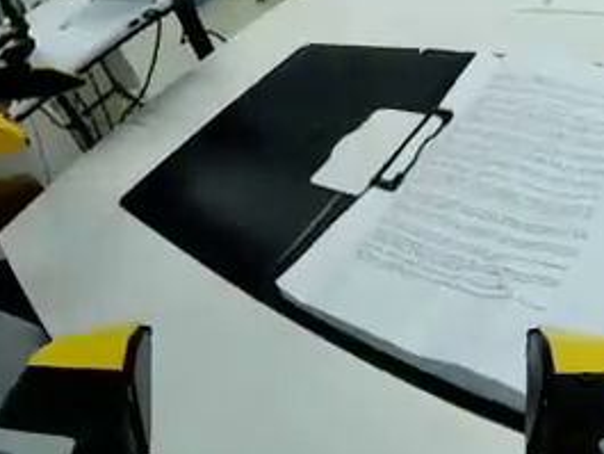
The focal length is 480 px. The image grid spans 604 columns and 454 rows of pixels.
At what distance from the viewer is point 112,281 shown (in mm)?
403

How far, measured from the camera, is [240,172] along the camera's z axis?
44.9 cm

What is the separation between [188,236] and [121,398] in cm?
30.0

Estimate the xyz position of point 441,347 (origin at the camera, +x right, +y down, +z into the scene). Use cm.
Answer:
(7.2, 6.7, 24.5)

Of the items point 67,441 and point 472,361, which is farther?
point 472,361

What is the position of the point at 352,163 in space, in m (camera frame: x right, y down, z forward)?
(0.042, -0.053, 0.396)

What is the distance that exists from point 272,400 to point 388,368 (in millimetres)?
70

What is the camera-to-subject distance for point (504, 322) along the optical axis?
0.781 ft

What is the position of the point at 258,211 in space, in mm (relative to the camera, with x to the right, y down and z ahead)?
(-36, -13, 400)

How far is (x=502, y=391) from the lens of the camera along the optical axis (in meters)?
0.218

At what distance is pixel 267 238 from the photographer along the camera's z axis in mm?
372

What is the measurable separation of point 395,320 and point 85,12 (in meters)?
0.765

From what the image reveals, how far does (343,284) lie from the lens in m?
0.301

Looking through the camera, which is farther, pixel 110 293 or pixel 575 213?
pixel 110 293

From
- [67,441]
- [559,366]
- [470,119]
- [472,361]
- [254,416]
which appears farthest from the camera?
[470,119]

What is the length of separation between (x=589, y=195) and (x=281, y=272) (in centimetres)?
21.5

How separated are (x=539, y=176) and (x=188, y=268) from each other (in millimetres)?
272

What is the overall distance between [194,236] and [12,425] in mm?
314

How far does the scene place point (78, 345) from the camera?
0.136 metres

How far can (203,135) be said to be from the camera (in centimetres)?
53.0

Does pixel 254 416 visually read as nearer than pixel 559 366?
No

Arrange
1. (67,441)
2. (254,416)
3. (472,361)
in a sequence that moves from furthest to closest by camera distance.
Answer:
(254,416), (472,361), (67,441)

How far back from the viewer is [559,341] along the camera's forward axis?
13.1cm
